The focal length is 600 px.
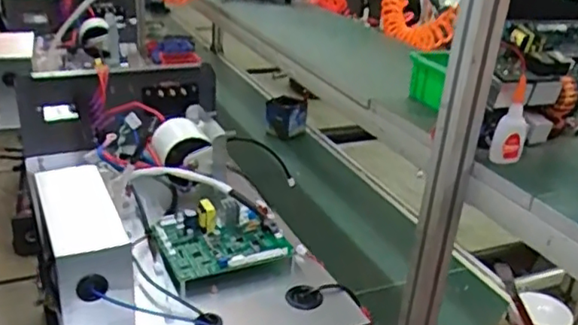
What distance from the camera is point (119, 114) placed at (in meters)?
0.905

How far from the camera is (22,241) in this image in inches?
48.18

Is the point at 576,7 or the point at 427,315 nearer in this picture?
the point at 427,315

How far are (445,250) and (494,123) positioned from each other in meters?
0.190

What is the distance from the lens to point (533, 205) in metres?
0.717

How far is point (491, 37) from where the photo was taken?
72.7 cm

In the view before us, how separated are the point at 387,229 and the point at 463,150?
1058 millimetres

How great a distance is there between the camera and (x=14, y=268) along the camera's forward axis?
1167mm

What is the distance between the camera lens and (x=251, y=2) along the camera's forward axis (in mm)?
1928

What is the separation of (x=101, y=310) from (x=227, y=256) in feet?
0.554

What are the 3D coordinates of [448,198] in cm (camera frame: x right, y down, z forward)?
(21.6, 4.8, 81.4)

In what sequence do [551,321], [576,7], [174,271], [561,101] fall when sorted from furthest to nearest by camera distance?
[576,7], [551,321], [561,101], [174,271]

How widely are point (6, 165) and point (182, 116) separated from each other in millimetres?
714

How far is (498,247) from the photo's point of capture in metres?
1.410

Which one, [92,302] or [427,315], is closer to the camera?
[92,302]

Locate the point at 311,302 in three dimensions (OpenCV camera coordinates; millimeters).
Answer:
(26, 161, 697)

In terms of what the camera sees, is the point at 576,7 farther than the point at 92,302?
Yes

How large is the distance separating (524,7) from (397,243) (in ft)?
2.633

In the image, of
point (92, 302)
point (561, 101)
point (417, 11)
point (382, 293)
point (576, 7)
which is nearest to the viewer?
point (92, 302)

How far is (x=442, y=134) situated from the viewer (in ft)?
2.583

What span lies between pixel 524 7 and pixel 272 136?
857mm

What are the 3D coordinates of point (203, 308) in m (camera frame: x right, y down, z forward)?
(-0.097, 0.166, 0.684)

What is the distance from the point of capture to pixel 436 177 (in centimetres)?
80.4
